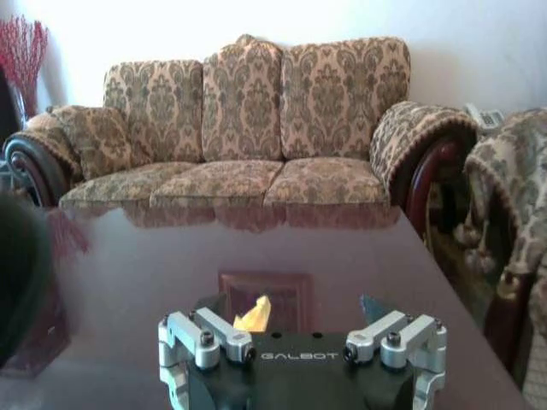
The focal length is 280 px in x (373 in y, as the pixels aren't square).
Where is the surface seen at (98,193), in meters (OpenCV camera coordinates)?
(-0.864, -0.059, 1.351)

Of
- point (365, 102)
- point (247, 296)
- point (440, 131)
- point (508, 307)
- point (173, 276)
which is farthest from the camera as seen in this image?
point (365, 102)

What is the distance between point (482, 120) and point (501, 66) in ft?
1.321

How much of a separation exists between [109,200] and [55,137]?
0.486 metres

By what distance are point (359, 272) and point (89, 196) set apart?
1369 millimetres

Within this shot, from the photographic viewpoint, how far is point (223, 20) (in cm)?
194.1

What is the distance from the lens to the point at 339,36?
1.816 metres

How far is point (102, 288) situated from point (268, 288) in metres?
0.308

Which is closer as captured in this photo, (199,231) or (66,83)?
(199,231)

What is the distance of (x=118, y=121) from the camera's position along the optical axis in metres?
1.761

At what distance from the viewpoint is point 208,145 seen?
70.68 inches

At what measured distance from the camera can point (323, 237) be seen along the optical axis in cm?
63.5

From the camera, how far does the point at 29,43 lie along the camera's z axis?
7.143ft

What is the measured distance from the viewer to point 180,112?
181.0 centimetres

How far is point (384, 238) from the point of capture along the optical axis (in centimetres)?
60.3

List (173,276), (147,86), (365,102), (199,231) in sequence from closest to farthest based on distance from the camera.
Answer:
(173,276) < (199,231) < (365,102) < (147,86)

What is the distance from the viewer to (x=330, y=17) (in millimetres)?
1815

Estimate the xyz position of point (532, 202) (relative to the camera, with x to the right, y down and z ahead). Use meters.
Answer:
(0.702, -0.014, 0.751)

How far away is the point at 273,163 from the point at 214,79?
0.582 m

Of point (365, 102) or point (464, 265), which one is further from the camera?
point (365, 102)

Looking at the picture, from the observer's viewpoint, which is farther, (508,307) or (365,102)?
(365,102)

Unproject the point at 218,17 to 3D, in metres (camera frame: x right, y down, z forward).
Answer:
(-0.400, -1.012, 1.943)

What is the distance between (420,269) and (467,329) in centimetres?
13.7
